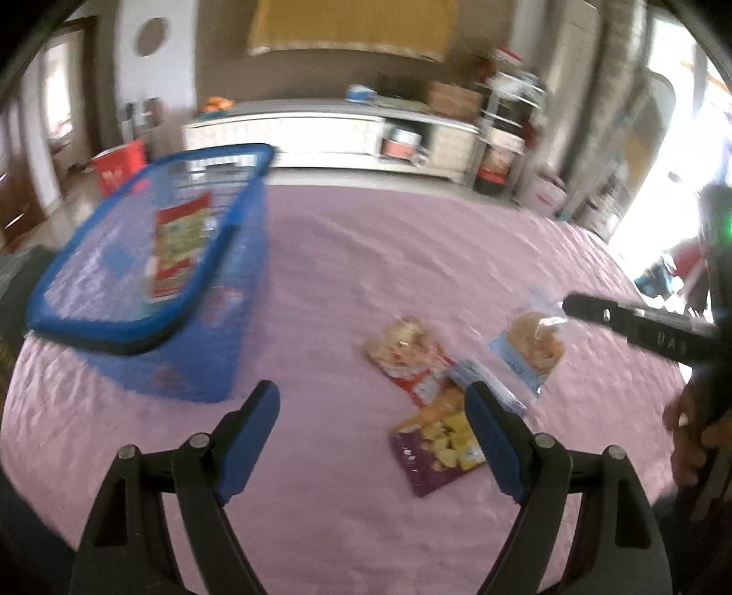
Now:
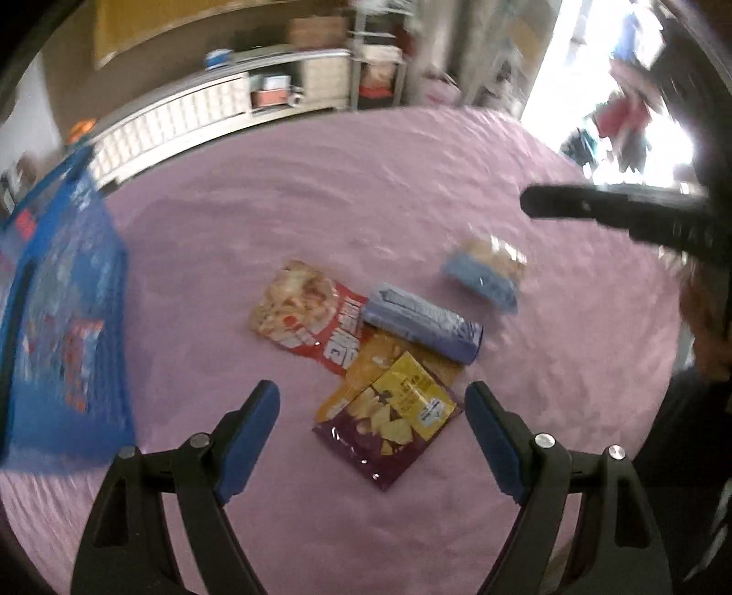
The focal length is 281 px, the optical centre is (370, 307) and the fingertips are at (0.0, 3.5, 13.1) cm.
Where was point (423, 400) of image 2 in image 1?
[471, 443]
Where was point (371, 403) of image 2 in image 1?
[438, 432]
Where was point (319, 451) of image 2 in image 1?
[384, 454]
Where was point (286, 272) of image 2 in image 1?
[404, 322]
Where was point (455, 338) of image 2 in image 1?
[507, 409]
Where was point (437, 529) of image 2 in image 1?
[443, 541]
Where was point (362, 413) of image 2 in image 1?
[429, 435]
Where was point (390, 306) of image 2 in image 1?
[472, 373]
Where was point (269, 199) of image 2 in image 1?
[395, 256]
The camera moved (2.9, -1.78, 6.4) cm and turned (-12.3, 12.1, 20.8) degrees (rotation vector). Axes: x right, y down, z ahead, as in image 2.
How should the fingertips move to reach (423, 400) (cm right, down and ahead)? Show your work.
Match in image 1: (471, 443)
Lens distortion: too large to triangulate
Depth ≈ 15.2 cm
Right of the camera ≈ 3.0 cm
Down from the camera ≈ 5.3 cm
From the fingertips = (right, down, depth) - fingertips = (3.0, 5.3, 15.2) - (0.0, 3.5, 13.1) = (3.0, 1.8, 2.1) cm
Between the fingers? no
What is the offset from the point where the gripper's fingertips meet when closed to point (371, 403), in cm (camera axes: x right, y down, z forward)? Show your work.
Match in image 1: (438, 432)
Lens distortion: too large to triangulate
Depth ≈ 14.8 cm
Right of the camera ≈ 0.1 cm
Down from the camera ≈ 5.3 cm
From the fingertips = (right, down, depth) - fingertips = (0.1, 5.3, 14.8) - (0.0, 3.5, 13.1) = (0.1, 1.8, 1.7) cm
Between the fingers? no
